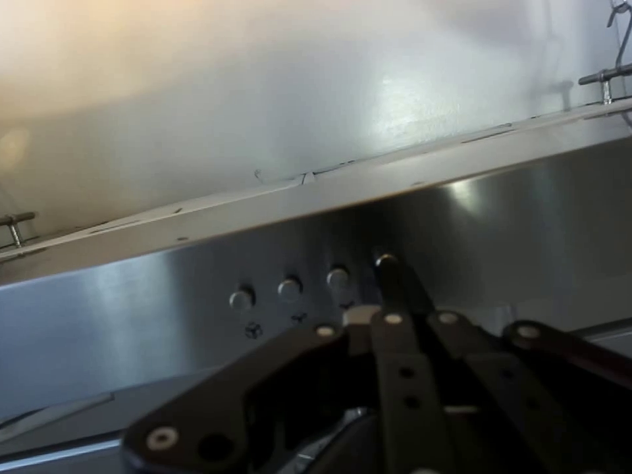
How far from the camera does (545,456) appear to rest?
74 mm

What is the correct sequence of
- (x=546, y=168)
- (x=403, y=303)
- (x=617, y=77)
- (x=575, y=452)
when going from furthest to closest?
(x=617, y=77) > (x=546, y=168) > (x=403, y=303) > (x=575, y=452)

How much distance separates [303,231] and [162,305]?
0.192 ft

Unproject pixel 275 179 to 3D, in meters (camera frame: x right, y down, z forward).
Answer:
(-0.060, -0.085, 0.708)

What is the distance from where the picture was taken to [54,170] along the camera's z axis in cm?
70.8

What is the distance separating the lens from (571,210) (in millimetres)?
175

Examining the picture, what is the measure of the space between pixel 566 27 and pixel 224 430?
2.392ft

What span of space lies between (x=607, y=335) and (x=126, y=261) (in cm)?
19.4

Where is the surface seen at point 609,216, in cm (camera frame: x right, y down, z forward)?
(10.4, -0.7, 17.6)

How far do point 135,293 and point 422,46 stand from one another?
604 millimetres

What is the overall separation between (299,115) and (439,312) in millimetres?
596

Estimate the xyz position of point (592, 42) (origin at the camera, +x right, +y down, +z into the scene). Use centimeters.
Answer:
(36.2, -25.5, 64.6)

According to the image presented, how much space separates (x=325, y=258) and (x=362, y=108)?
0.55 m

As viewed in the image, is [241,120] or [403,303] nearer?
[403,303]

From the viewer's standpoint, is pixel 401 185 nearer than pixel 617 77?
Yes

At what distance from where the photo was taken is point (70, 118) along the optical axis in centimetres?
69.1

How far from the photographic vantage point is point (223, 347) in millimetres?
179

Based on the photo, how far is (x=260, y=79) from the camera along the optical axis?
0.68m

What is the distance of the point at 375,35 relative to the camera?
2.181ft

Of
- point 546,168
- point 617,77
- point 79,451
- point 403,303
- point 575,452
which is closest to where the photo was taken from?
point 575,452

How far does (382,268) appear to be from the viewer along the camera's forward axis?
0.517 ft

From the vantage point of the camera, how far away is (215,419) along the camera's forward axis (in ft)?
0.29

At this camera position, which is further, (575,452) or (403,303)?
(403,303)
